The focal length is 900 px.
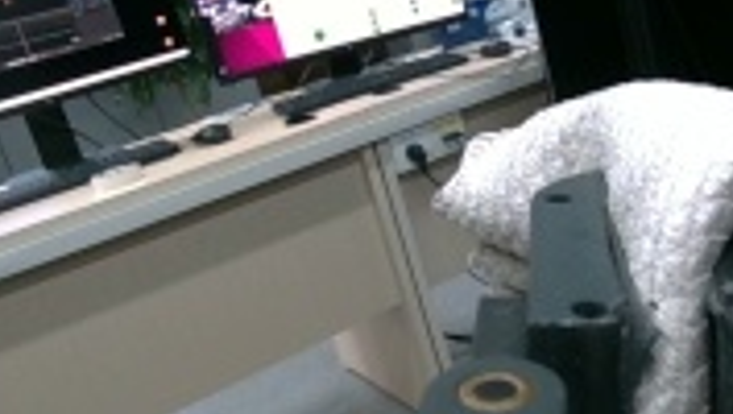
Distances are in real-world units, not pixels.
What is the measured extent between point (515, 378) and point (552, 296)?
1.2cm

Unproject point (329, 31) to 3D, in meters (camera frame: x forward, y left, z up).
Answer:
(2.169, 0.077, 0.413)

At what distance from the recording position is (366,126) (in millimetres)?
1827

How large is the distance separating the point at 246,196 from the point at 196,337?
0.277m

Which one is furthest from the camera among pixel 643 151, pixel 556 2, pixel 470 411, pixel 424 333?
pixel 424 333

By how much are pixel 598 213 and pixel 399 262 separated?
1842 mm

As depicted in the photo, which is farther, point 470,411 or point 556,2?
point 556,2

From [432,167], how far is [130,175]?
0.576m

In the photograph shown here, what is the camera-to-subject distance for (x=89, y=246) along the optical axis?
166.0 centimetres

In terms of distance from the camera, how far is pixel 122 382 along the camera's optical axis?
1741 millimetres

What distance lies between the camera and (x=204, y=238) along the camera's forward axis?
1.757 meters

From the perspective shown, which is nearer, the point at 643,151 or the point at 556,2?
the point at 643,151

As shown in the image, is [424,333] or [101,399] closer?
[101,399]

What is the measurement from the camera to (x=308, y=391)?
2492 millimetres

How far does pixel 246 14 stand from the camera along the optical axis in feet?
6.957

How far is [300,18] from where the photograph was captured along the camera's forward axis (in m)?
2.148

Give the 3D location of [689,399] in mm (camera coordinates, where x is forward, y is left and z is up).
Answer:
(80, -30, -18)

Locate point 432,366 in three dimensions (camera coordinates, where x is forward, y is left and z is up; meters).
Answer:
(2.010, -0.153, -0.352)

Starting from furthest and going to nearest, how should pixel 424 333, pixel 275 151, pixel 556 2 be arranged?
pixel 424 333, pixel 275 151, pixel 556 2

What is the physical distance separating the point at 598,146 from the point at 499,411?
0.055 m

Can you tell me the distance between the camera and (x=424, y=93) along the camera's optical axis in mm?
1916

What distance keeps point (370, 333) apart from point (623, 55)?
3.172 ft

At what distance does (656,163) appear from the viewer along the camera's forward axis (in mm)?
94
